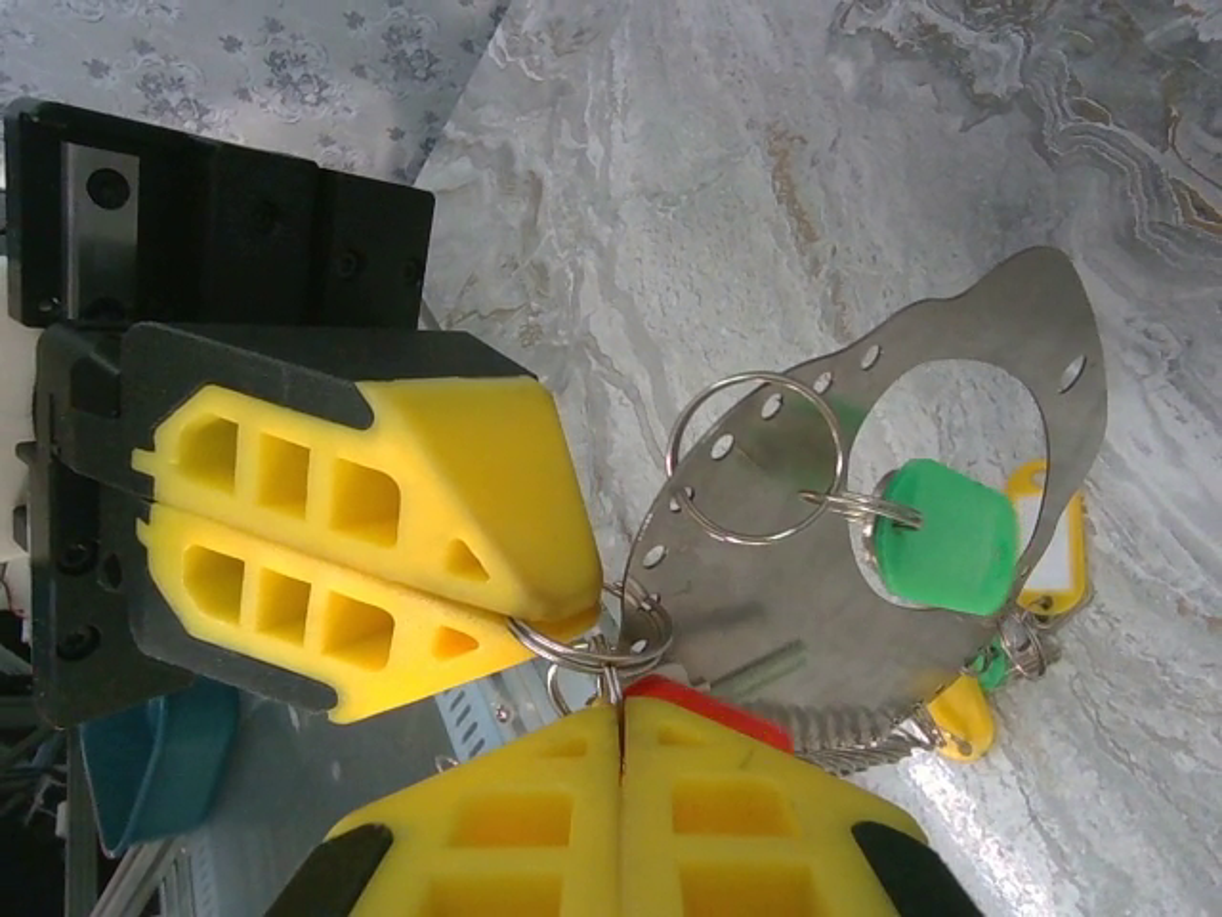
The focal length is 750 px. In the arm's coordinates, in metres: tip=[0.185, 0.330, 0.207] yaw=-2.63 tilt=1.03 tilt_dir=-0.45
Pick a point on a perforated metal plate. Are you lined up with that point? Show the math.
Perforated metal plate: at (799, 593)
Going straight down, the gripper lands at: (1055, 722)
Error right in the image ≈ -0.003 m
Error up in the image ≈ 0.025 m
Image right, in the arm's axes = (cos(yaw), sin(yaw)) = (cos(-2.63), sin(-2.63)) = (-0.872, -0.490)
Image up, in the arm's axes = (-sin(yaw), cos(yaw)) = (0.490, -0.872)
Move = error right × image right + error up × image up = -0.003 × (-0.872, -0.490) + 0.025 × (0.490, -0.872) = (0.015, -0.020) m
Target = tip + move = (0.185, 0.330) + (0.015, -0.020) = (0.200, 0.310) m
Distance to move = √(0.015² + (-0.020)²) = 0.025 m
Lined up (within 0.02 m)? 0.025 ≥ 0.02, so no
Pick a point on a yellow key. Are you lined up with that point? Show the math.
Yellow key: at (1047, 545)
Going straight down, the gripper lands at: (1055, 722)
Error right in the image ≈ 0.009 m
Error up in the image ≈ 0.052 m
Image right, in the arm's axes = (cos(yaw), sin(yaw)) = (cos(-2.63), sin(-2.63)) = (-0.872, -0.490)
Image up, in the arm's axes = (-sin(yaw), cos(yaw)) = (0.490, -0.872)
Move = error right × image right + error up × image up = 0.009 × (-0.872, -0.490) + 0.052 × (0.490, -0.872) = (0.018, -0.050) m
Target = tip + move = (0.185, 0.330) + (0.018, -0.050) = (0.203, 0.280) m
Distance to move = √(0.018² + (-0.050)²) = 0.053 m
Lined up (within 0.02 m)? 0.053 ≥ 0.02, so no
